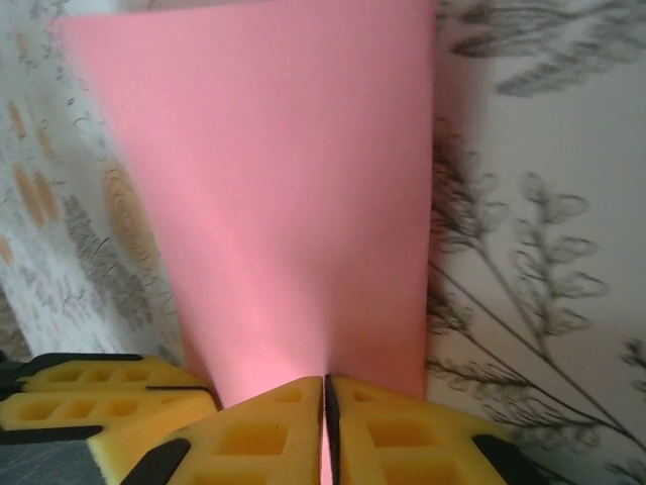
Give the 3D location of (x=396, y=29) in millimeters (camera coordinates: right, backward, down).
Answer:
(10, -54, -29)

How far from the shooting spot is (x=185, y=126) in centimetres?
9.8

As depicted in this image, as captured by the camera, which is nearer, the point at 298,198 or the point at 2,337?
the point at 298,198

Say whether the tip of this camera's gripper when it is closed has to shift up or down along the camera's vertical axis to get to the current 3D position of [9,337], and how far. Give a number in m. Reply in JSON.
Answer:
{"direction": "down", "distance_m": 0.110}

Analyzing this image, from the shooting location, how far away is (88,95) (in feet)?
0.431

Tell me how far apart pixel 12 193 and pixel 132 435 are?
23.9 centimetres

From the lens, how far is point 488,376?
0.064 m

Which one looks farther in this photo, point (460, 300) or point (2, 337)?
point (2, 337)

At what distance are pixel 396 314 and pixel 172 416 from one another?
9.3cm

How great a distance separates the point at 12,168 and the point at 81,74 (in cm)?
16.1

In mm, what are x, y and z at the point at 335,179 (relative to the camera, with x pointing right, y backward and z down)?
(2, -70, -11)

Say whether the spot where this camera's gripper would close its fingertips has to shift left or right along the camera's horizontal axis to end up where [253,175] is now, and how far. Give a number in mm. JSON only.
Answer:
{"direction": "left", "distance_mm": 17}

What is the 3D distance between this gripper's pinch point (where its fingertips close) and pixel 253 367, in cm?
3.2

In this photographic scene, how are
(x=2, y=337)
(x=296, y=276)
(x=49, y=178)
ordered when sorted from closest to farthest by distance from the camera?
(x=296, y=276) < (x=49, y=178) < (x=2, y=337)

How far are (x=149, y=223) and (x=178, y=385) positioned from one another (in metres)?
0.058

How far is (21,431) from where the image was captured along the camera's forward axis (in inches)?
4.32

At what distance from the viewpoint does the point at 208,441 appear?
6.2cm

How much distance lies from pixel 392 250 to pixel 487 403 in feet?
0.099

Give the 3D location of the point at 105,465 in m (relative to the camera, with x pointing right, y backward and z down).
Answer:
(-0.063, -0.110, 0.063)

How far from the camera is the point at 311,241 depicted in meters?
0.080

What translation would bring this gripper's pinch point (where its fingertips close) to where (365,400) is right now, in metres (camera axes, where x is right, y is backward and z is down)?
(0.006, 0.018, -0.005)

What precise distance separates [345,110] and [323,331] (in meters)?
0.048

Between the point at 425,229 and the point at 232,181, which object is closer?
the point at 425,229

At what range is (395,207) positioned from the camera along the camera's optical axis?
0.064 metres

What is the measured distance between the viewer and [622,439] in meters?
0.053

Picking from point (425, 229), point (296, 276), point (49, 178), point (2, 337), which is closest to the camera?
point (425, 229)

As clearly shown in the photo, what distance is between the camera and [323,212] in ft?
0.248
